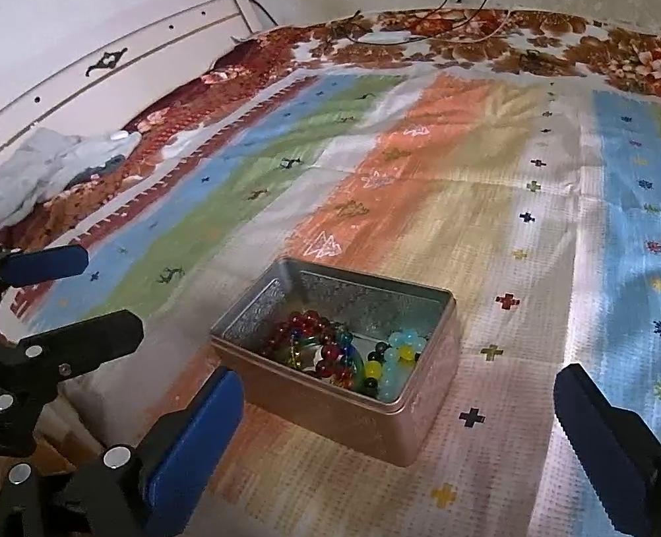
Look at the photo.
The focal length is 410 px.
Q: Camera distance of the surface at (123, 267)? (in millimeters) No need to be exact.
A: The estimated depth of the surface at (123, 267) from the camera is 467mm.
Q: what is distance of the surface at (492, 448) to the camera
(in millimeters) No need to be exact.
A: In camera coordinates, the surface at (492, 448) has a depth of 215mm.
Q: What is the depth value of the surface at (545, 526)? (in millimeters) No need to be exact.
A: Relative to the camera, the surface at (545, 526) sits at a depth of 167mm.
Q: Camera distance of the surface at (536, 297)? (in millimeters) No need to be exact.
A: The surface at (536, 297) appears at a camera distance of 303mm.
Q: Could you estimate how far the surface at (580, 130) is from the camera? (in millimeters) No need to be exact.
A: From the lens, the surface at (580, 130) is about 487mm away.
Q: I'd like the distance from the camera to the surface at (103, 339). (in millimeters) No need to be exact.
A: The camera sees the surface at (103, 339) at a depth of 134mm.
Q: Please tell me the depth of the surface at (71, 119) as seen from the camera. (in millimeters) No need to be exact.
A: Seen from the camera, the surface at (71, 119) lies at a depth of 862mm.
